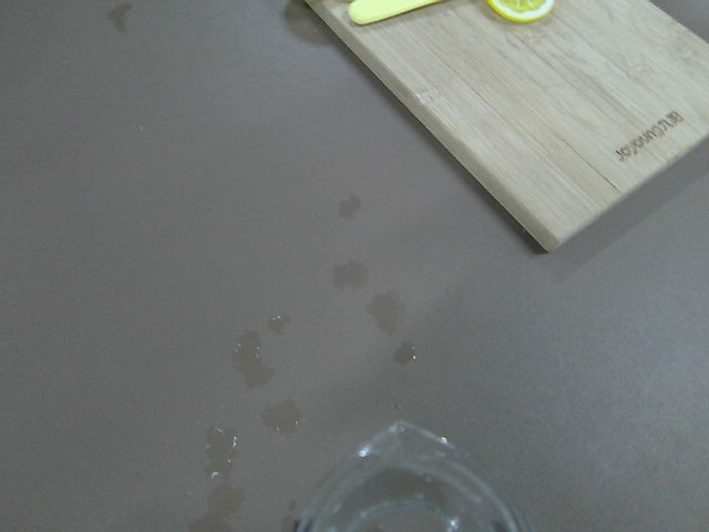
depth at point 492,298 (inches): 13.1
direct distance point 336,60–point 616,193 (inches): 9.3
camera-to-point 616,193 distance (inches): 13.7
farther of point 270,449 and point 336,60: point 336,60
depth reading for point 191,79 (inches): 15.9
